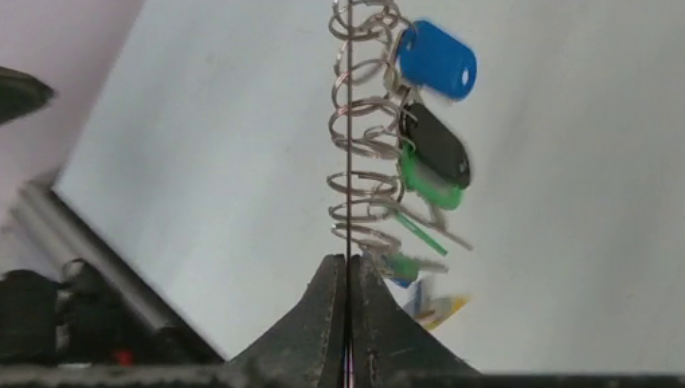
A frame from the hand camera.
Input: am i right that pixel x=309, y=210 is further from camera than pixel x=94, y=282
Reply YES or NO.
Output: NO
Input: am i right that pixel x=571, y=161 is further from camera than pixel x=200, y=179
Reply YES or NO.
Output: NO
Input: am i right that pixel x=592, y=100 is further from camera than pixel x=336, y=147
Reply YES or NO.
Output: NO
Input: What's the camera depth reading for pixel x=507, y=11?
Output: approx. 44.9cm
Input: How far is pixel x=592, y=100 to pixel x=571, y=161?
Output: approx. 4.6cm
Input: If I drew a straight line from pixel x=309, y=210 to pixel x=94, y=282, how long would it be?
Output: approx. 26.5cm
